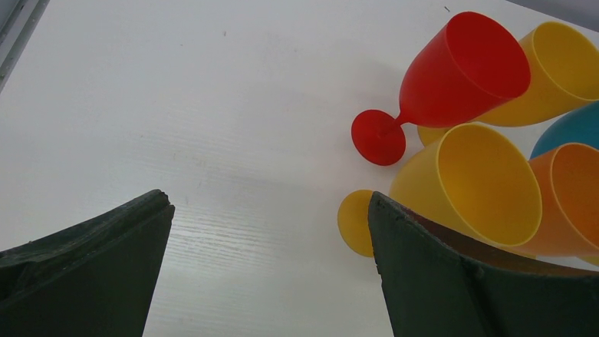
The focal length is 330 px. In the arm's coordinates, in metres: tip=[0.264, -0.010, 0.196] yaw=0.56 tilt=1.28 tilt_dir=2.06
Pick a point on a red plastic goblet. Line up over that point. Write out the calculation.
Red plastic goblet: at (466, 91)
Where the gripper would land: (226, 247)
Offset right in the image ≈ 0.161 m
Offset up in the image ≈ 0.103 m
Image right, in the arm's axes = (cos(yaw), sin(yaw)) = (cos(0.56), sin(0.56)) = (0.847, 0.531)
Image up, in the arm's axes = (-sin(yaw), cos(yaw)) = (-0.531, 0.847)
Move = offset right · image right + offset up · image up = 0.161 · (0.847, 0.531) + 0.103 · (-0.531, 0.847) = (0.082, 0.173) m
Goal = tip + move = (0.264, -0.010) + (0.082, 0.173) = (0.346, 0.163) m
Length of the move = √(0.082² + 0.173²) = 0.191 m
Lined up before moving (within 0.02 m)? 0.191 ≥ 0.02, so no
